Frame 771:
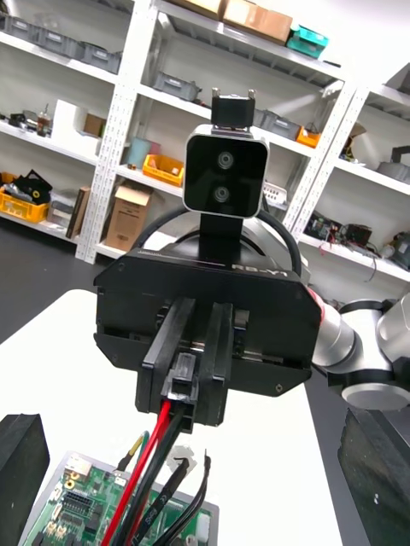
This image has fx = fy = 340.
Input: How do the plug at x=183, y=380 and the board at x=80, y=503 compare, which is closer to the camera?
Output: The plug
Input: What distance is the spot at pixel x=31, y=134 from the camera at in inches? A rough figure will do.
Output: Roughly 97 inches
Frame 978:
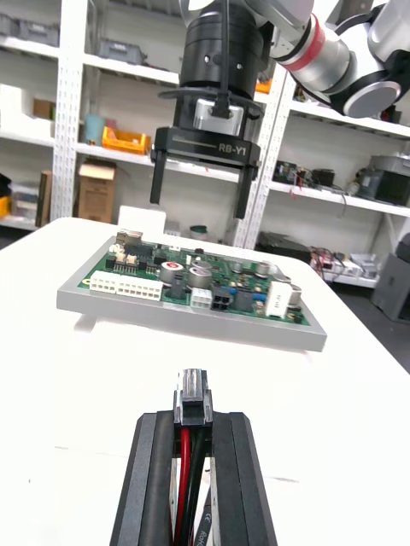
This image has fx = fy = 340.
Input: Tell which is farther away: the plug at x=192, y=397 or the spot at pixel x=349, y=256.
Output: The spot at pixel x=349, y=256
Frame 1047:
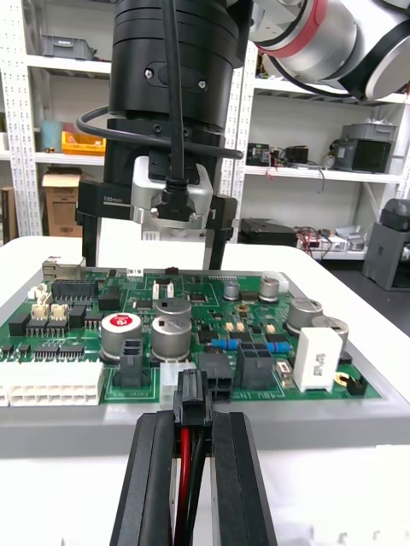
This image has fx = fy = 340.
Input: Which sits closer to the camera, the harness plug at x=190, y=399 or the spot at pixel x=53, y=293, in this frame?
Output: The harness plug at x=190, y=399
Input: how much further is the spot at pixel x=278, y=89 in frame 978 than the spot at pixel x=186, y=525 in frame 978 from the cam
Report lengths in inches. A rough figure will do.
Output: Roughly 88 inches
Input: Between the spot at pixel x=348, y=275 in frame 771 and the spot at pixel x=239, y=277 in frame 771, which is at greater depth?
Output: The spot at pixel x=348, y=275 in frame 771
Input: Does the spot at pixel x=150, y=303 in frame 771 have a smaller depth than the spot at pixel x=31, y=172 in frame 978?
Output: Yes
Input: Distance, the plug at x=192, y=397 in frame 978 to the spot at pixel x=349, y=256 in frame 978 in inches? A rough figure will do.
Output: Roughly 131 inches
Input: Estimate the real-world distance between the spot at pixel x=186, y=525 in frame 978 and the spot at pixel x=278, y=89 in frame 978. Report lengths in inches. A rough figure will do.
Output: Roughly 105 inches
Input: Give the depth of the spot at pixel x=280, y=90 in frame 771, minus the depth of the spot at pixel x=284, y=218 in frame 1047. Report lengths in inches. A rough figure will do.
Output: -19 inches
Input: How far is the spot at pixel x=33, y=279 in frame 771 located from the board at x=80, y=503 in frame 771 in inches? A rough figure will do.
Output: Roughly 79 inches
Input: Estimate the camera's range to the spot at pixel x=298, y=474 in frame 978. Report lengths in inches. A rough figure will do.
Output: Roughly 12 inches
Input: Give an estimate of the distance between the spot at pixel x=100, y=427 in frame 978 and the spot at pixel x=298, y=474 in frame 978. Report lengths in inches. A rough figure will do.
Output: Roughly 7 inches
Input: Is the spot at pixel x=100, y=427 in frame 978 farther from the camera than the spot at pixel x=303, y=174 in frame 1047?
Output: No
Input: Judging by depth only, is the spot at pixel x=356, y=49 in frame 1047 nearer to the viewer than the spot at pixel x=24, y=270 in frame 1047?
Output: Yes
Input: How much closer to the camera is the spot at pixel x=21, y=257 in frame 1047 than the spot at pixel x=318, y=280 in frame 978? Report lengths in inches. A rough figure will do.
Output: 8 inches
